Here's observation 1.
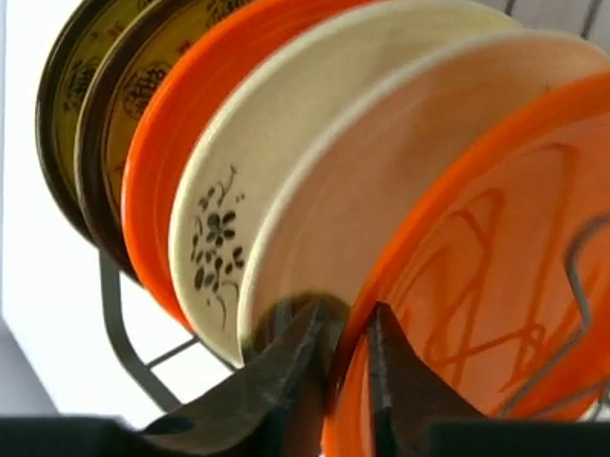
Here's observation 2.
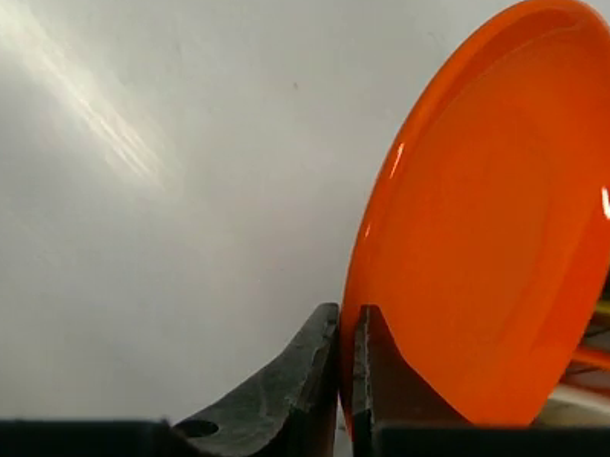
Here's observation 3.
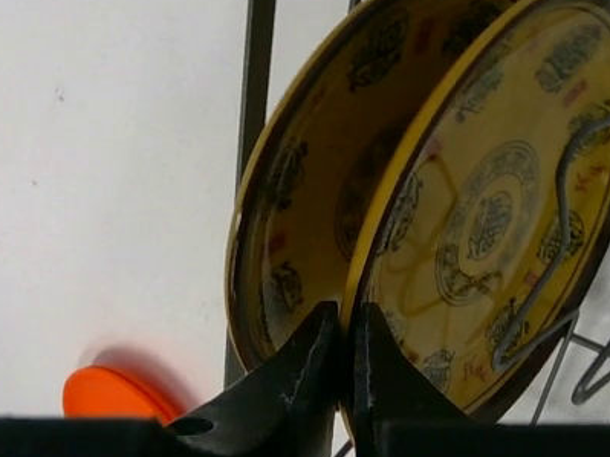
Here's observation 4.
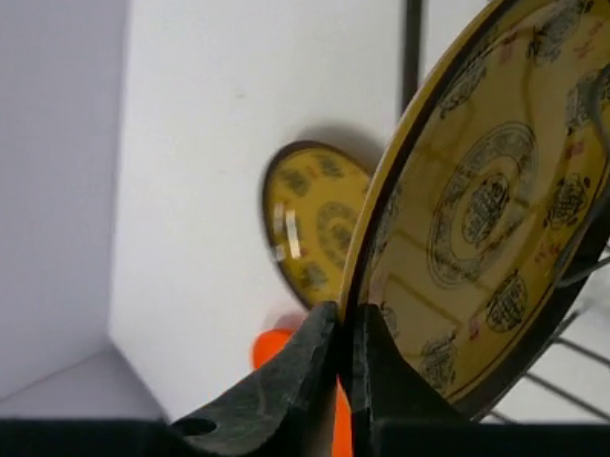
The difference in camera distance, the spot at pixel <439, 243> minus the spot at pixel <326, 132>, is -226 mm.
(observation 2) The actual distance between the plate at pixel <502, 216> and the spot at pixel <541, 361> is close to 65 mm.
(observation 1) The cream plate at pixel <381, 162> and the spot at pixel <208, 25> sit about 93 mm from each other.
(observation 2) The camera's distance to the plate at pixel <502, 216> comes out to 193 mm.
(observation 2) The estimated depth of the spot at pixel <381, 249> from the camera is 156 mm.
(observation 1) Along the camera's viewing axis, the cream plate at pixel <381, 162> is 146 mm out.
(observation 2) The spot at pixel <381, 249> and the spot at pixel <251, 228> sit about 244 mm from each other.
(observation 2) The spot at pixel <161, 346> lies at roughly 379 mm from the camera.
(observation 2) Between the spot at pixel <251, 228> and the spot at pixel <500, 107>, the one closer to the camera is the spot at pixel <500, 107>.
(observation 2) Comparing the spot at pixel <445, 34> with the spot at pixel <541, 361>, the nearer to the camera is the spot at pixel <541, 361>.
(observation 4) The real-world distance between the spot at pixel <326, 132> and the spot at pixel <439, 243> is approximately 237 mm.
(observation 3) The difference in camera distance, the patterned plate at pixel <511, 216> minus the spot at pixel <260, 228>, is 35 mm.
